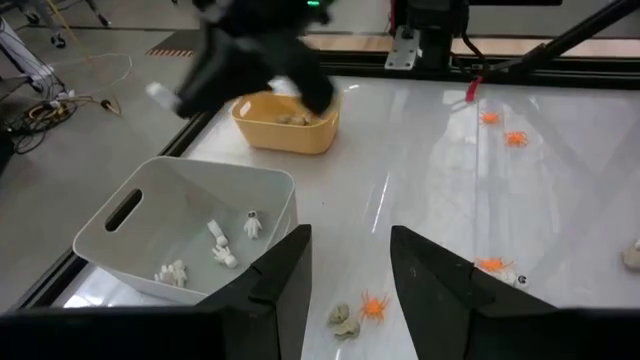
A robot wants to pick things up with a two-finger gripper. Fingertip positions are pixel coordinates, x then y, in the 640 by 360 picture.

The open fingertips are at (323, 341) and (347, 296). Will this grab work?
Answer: Yes

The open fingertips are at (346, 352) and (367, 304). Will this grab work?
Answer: No

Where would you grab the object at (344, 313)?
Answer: [[325, 294], [359, 353]]

